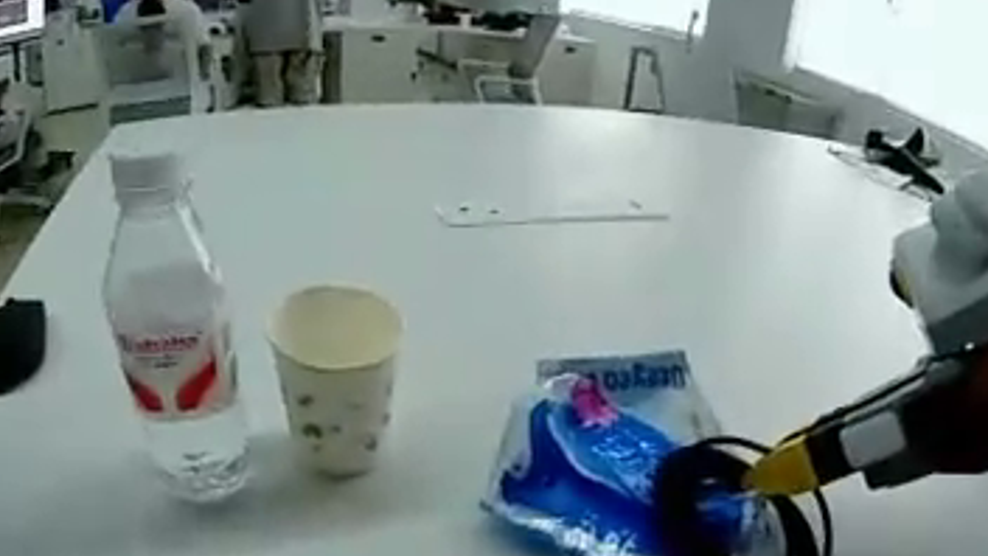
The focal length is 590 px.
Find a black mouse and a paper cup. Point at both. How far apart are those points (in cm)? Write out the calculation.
Black mouse: pixel (9, 332), depth ~ 33.4 cm
Paper cup: pixel (335, 338), depth ~ 30.4 cm
Offset in the image plane ~ 25.4 cm
Depth offset = 33.4 - 30.4 = 3.0 cm
Total distance = sqrt(offset in the image plane**2 + depth offset**2) = sqrt(25.4**2 + 3.0**2) = 25.6 cm
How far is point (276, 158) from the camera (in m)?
0.758
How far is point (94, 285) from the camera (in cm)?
44.6
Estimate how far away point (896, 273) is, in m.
0.226
